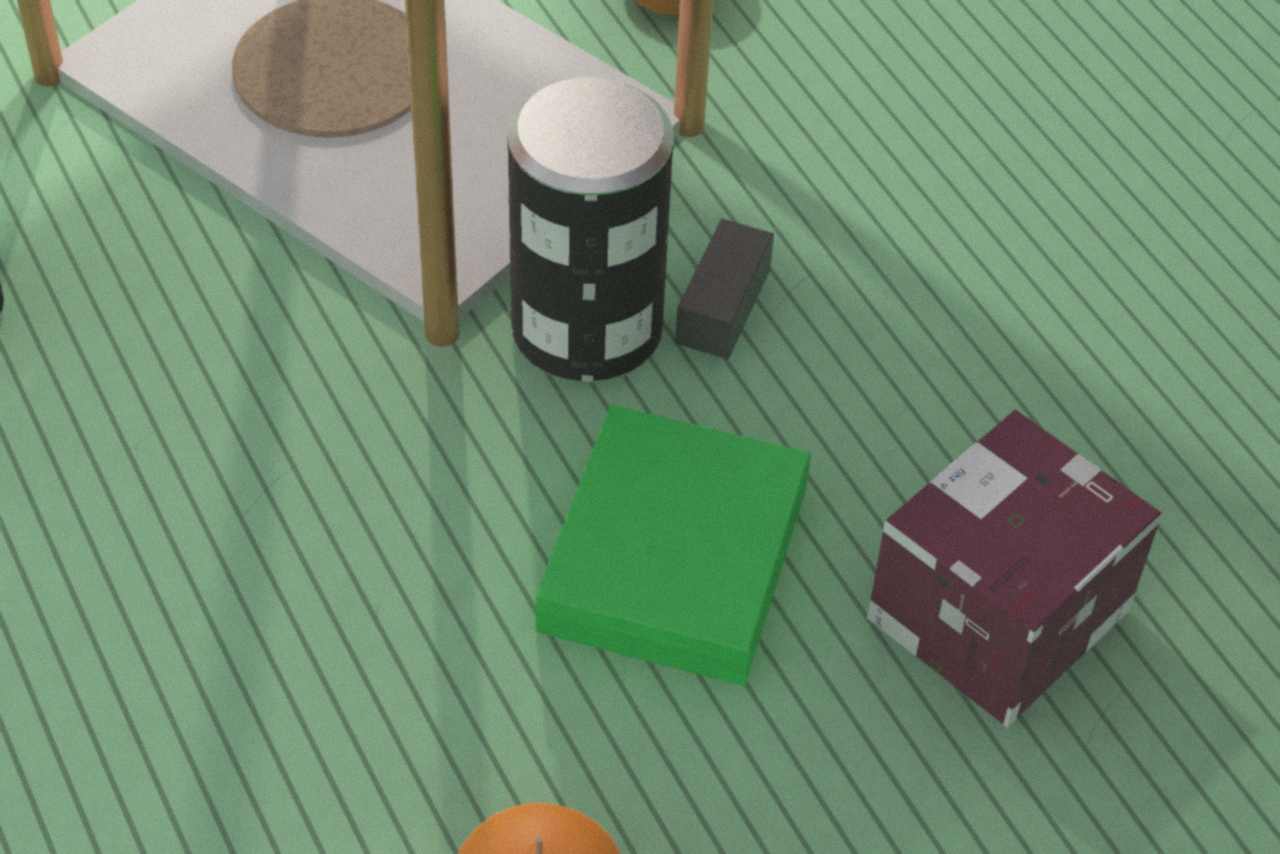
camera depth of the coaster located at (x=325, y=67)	110.5 cm
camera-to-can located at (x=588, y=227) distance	92.5 cm
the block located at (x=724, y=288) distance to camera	100.7 cm
